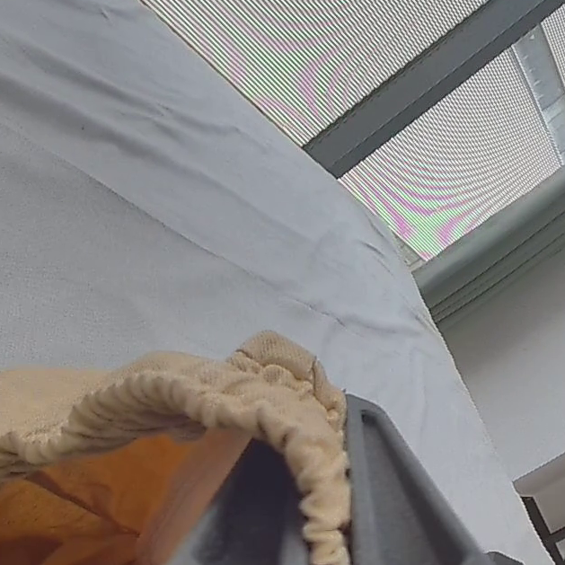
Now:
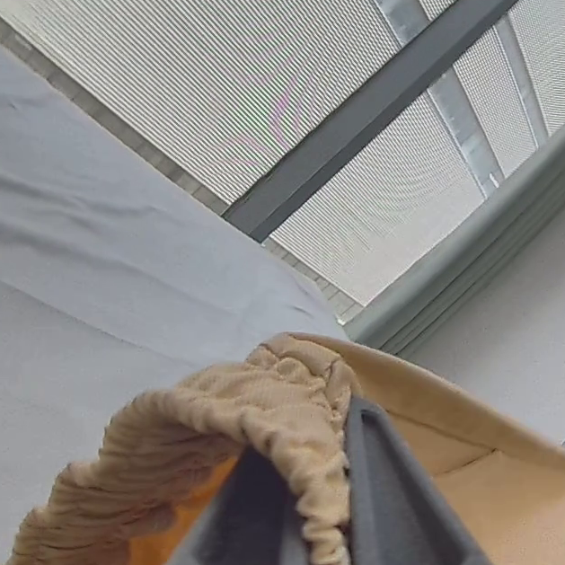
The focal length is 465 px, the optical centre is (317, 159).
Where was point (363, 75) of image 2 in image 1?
[451, 24]
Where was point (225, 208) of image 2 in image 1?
[302, 143]
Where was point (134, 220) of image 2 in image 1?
[214, 142]
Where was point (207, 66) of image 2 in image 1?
[294, 1]
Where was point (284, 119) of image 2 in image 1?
[367, 62]
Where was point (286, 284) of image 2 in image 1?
[361, 221]
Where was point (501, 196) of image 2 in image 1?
out of view
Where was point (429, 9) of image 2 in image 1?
out of view
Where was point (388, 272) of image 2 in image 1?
[459, 229]
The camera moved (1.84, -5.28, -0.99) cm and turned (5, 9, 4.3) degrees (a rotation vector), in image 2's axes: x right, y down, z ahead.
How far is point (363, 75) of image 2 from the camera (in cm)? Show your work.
Match in image 1: (451, 24)
Lens distortion: too large to triangulate
Depth by eye ≈ 157.4 cm
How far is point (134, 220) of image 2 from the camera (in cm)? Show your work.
Match in image 1: (214, 142)
Lens distortion: too large to triangulate
Depth by eye ≈ 83.9 cm
